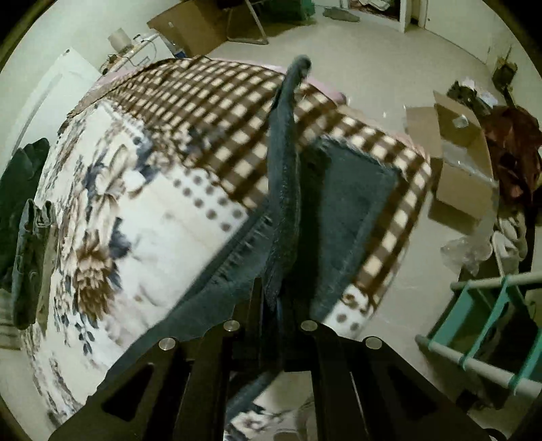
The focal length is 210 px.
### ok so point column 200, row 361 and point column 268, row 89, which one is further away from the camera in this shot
point column 268, row 89

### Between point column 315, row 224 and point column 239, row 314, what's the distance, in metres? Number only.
0.130

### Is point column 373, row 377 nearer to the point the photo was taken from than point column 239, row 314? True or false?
true

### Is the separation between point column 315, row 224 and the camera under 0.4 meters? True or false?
true

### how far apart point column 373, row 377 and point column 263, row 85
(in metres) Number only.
0.350

